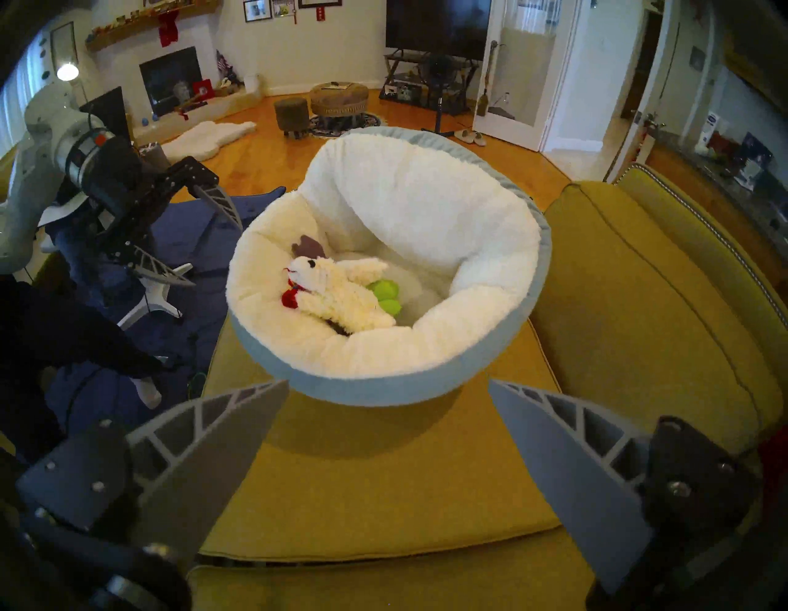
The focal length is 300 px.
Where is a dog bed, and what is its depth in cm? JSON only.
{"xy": [489, 358], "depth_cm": 35.9}
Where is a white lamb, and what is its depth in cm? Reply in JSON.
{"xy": [341, 294], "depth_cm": 39.9}
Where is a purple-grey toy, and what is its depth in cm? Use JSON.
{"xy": [308, 246], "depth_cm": 54.7}
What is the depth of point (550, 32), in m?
2.14
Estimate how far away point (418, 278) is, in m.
0.56
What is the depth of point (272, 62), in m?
3.72
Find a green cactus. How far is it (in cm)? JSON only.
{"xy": [386, 294], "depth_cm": 48.8}
